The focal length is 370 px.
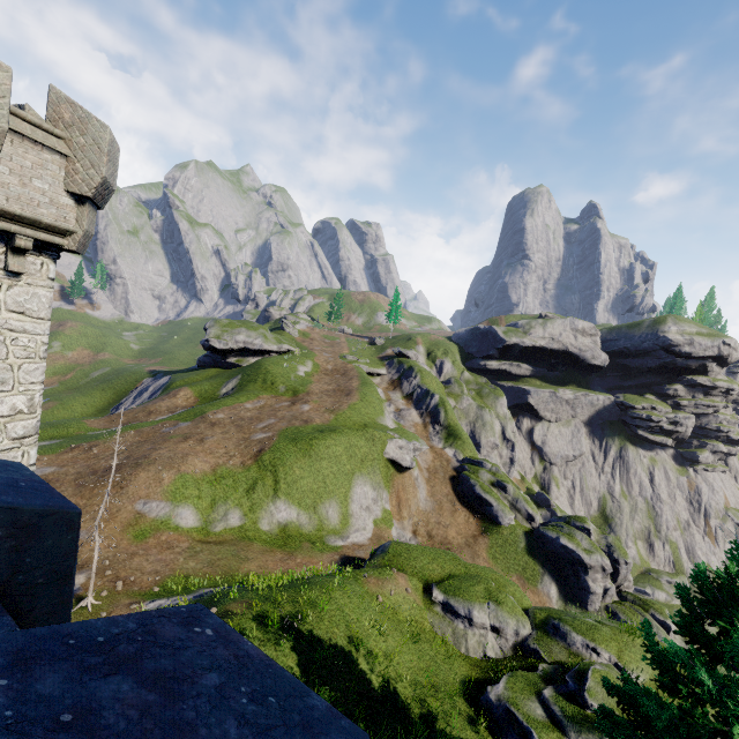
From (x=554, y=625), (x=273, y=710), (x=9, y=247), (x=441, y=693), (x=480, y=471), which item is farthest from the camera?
(x=480, y=471)

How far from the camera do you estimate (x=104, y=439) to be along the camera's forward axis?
1232 inches

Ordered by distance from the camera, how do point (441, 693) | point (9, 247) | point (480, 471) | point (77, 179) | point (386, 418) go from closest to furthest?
point (9, 247) → point (77, 179) → point (441, 693) → point (480, 471) → point (386, 418)

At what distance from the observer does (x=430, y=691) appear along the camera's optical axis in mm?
15352

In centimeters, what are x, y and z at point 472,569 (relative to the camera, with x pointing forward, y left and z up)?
(2258, -631, -1224)

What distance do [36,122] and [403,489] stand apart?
32794mm

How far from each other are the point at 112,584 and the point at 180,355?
6594 cm

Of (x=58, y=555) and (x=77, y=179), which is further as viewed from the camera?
(x=77, y=179)

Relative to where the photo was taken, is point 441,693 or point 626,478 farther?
point 626,478

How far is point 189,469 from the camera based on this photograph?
27016 mm

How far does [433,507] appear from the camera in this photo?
35344mm

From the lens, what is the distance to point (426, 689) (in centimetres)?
1533

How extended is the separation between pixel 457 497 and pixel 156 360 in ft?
214

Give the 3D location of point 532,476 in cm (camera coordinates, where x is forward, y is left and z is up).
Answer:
(6156, -2722, -1780)

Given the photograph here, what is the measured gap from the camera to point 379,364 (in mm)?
63562

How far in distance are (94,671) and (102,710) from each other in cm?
23

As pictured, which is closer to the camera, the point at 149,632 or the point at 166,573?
the point at 149,632

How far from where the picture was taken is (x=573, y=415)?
6575 cm

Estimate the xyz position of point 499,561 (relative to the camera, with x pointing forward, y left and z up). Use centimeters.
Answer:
(3159, -1111, -1644)

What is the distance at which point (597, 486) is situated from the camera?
62062mm

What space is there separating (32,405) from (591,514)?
7152cm

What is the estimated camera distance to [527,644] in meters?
18.8

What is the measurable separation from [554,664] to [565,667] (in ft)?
2.69
